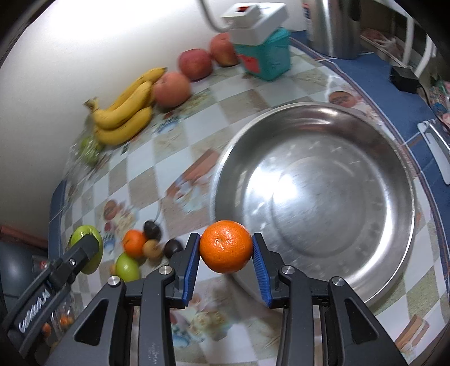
### check: width of the orange at <225, 241> < 2 cm?
A) Yes
B) No
B

### I'm wondering how far the orange at <225, 241> is from the teal box at <267, 60>.
A) 15.5 cm
B) 5.3 cm
C) 9.1 cm
D) 26.3 cm
D

### Could you check which is nearer to the camera, the orange at <225, 241> or the teal box?
A) the orange
B) the teal box
A

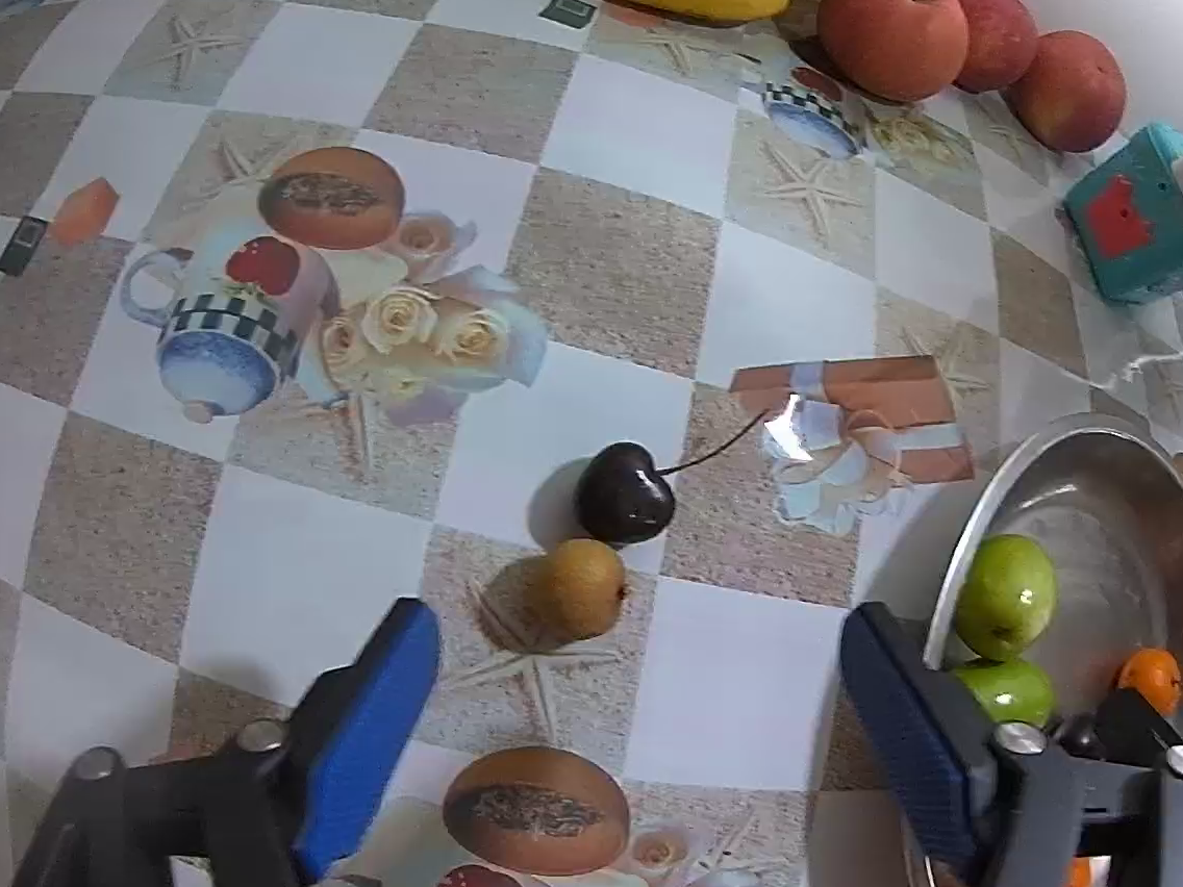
### check: width of the small brown fruit at <584, 581> < 1.1 cm?
A) No
B) Yes
A

### I'm wondering how far the small brown fruit at <584, 581> is from the orange at <1152, 670>.
A) 25.8 cm
B) 36.6 cm
A

### Could you check which is nearer to the camera, the steel bowl or the small brown fruit at <584, 581>?
A) the small brown fruit
B) the steel bowl
A

